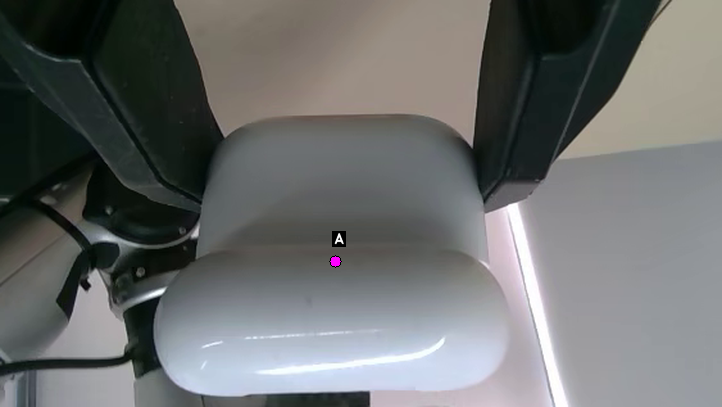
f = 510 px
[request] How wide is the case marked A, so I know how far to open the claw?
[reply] 2 in
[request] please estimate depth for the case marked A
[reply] 3 in
